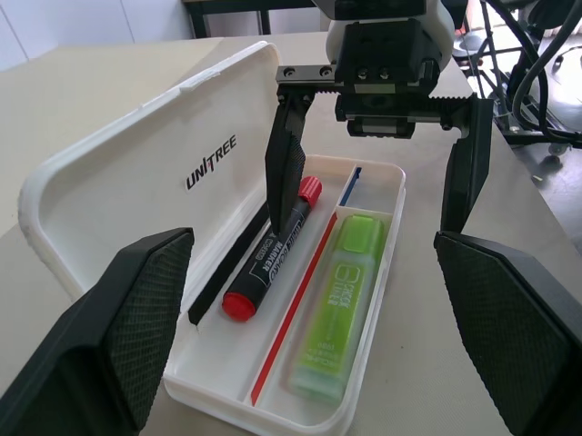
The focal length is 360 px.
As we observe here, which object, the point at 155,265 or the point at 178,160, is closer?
the point at 155,265

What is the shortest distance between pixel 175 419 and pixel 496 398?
132mm

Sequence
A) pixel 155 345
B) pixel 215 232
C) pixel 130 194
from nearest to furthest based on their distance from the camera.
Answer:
pixel 155 345, pixel 130 194, pixel 215 232

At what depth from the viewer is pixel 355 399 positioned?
14.0 cm

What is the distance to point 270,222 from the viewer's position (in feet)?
0.726

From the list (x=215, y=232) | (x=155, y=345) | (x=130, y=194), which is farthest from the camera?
(x=215, y=232)

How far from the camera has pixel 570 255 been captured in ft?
0.671

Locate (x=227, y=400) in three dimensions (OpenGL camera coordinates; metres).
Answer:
(-0.025, -0.073, -0.143)

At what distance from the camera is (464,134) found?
173 mm

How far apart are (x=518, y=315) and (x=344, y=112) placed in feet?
0.563

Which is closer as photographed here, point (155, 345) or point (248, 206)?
point (155, 345)

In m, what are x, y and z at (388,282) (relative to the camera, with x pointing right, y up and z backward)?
(0.056, -0.036, -0.202)

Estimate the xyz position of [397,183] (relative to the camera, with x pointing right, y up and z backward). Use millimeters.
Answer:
(76, 25, -254)

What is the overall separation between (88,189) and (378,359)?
0.141 m

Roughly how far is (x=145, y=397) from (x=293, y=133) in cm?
16.0

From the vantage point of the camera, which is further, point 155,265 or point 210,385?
point 210,385

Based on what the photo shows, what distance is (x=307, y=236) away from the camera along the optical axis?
0.735 feet

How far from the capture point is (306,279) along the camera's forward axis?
0.638ft

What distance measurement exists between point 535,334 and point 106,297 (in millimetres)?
76

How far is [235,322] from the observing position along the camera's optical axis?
17.7cm

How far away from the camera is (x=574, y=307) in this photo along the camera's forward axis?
0.061 metres

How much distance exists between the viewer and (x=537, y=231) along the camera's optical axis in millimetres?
222

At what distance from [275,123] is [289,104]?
0.013 m
